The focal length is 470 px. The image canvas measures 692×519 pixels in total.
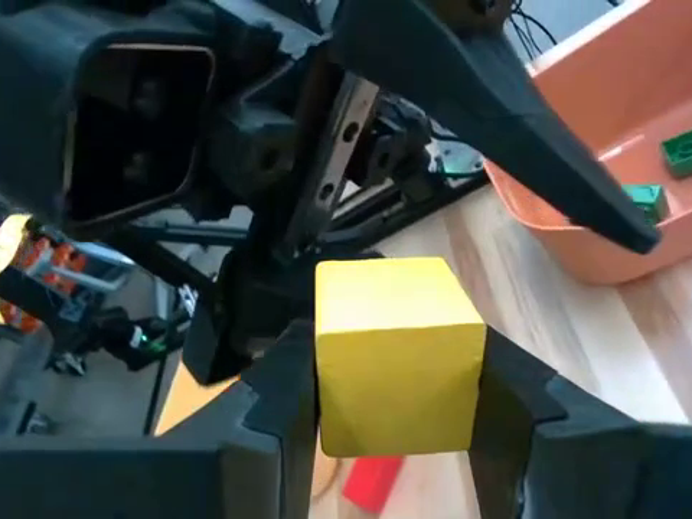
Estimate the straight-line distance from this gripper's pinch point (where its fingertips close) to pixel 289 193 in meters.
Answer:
0.063

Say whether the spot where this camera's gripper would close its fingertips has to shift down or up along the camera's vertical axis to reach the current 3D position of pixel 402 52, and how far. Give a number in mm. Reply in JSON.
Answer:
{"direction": "up", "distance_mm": 66}

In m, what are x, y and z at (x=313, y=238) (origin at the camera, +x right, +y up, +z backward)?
(-0.012, 0.007, -0.164)

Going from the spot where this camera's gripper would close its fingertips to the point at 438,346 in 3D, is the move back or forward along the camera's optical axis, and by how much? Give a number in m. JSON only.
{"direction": "back", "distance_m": 0.024}

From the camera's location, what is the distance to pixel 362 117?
0.472 feet

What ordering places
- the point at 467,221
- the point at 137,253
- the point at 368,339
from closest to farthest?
the point at 368,339, the point at 467,221, the point at 137,253

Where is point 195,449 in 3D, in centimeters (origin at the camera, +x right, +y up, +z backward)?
(-1.2, -1.5, -3.5)

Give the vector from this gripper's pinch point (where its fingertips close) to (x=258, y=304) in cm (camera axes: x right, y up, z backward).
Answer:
(-3.4, 0.5, -4.0)

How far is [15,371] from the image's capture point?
2731mm

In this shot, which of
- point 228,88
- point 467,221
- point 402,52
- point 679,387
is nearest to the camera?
point 402,52

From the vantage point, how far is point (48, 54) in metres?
0.091

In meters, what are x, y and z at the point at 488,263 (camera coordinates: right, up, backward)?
(0.154, -0.004, -0.515)

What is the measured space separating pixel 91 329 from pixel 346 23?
0.890 m

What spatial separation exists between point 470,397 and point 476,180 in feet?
1.727

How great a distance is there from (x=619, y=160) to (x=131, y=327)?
82.0 cm

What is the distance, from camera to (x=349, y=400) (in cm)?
8.8

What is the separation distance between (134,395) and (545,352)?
8.363ft

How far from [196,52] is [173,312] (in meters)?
0.814

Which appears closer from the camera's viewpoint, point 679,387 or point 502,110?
point 502,110

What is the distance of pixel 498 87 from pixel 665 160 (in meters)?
0.421

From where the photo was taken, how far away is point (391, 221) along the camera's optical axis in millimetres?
633

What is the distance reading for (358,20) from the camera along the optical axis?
10.5cm

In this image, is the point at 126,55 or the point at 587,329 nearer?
the point at 126,55

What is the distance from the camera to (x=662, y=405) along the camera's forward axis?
347 mm

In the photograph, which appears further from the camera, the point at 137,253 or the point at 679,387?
the point at 137,253

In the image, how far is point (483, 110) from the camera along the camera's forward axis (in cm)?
10.3

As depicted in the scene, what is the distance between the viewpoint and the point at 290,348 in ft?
0.285
